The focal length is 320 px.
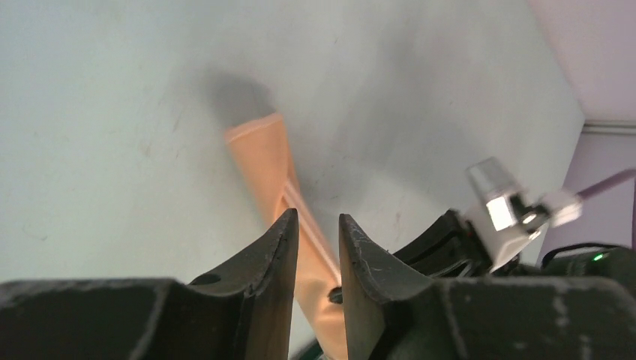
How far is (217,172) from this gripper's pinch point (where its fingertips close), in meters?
0.17

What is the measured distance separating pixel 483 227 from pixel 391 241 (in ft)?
0.71

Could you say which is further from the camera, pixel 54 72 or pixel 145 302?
pixel 54 72

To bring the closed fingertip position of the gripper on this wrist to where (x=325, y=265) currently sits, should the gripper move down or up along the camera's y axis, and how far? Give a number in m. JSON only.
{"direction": "down", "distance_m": 0.055}

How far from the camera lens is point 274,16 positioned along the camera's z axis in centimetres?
29.7

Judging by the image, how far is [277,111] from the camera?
31.7 centimetres

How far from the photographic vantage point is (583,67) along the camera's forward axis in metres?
0.66

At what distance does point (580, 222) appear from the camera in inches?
32.04

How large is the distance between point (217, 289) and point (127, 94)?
0.23 meters

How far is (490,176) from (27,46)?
1.064 ft

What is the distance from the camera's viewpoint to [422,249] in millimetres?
271

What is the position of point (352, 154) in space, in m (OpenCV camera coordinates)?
(0.039, -0.033, 0.386)

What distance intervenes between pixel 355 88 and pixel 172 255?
0.848ft

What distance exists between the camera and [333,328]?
304mm

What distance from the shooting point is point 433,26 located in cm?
43.0

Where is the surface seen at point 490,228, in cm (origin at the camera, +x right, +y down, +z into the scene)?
(12.9, 3.5, 24.2)

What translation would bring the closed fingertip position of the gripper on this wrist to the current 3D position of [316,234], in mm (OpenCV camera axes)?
(-1, 27, 122)

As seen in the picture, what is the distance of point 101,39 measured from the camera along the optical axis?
227mm

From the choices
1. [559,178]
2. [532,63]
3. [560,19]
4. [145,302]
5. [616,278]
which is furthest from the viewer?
[559,178]

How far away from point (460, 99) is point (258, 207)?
1.191ft

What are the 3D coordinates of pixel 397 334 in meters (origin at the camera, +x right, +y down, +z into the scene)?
(0.012, 0.023, 0.049)

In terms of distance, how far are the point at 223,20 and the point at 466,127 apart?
408 mm

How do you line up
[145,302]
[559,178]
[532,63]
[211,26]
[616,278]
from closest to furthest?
[145,302] → [616,278] → [211,26] → [532,63] → [559,178]

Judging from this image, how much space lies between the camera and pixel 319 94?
0.34 meters

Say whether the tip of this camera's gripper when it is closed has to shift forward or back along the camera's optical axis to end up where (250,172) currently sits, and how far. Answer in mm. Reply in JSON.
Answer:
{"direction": "forward", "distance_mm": 140}

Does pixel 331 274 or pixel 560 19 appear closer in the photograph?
pixel 331 274

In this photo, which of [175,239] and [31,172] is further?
[175,239]
